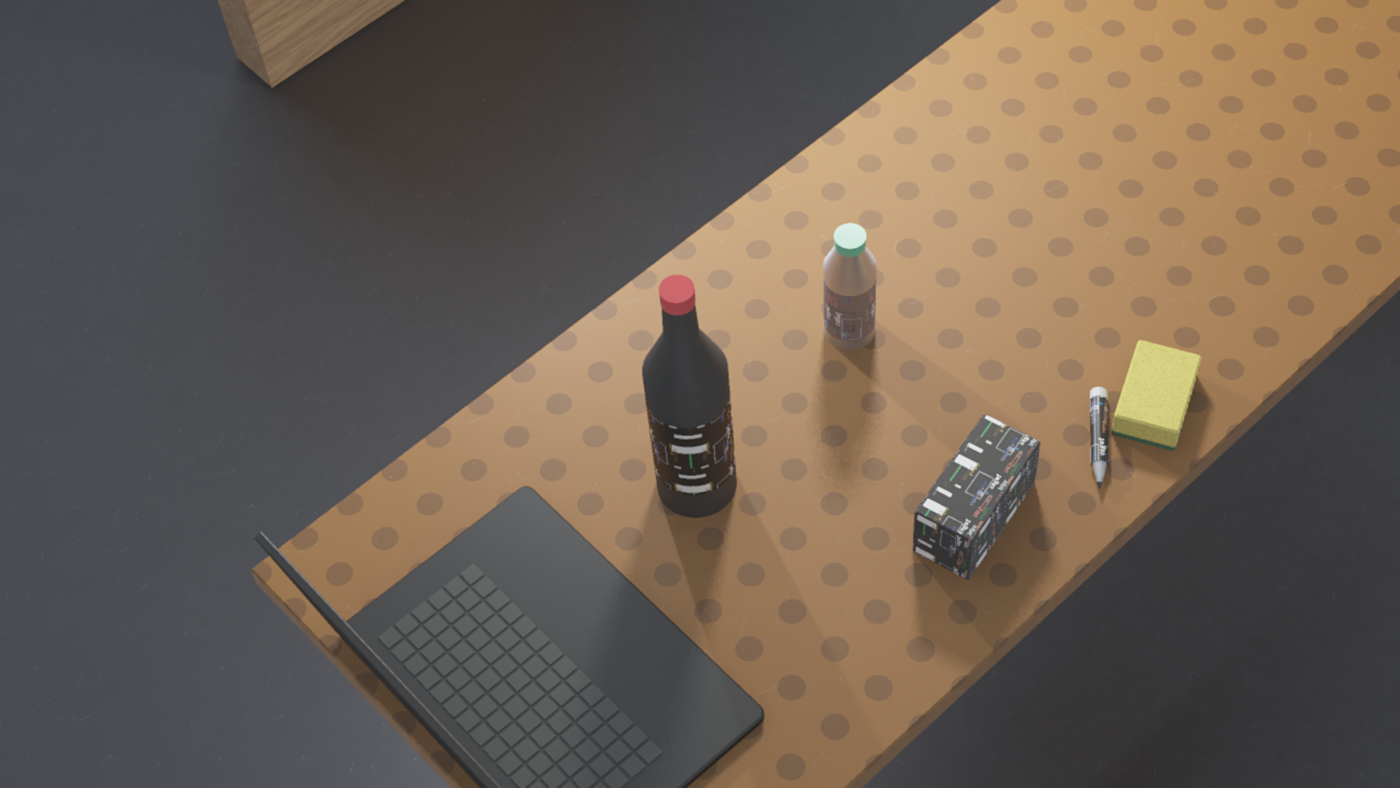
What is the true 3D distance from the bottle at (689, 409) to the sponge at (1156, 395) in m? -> 0.47 meters
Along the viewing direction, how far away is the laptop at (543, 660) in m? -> 1.88 meters
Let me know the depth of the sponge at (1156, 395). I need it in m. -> 1.98 meters
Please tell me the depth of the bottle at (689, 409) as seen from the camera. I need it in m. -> 1.82 meters
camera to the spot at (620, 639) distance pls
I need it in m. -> 1.88 meters
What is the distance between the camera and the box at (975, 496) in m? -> 1.88 meters
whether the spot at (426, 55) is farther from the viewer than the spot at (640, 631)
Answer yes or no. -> yes
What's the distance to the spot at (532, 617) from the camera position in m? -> 1.90 meters
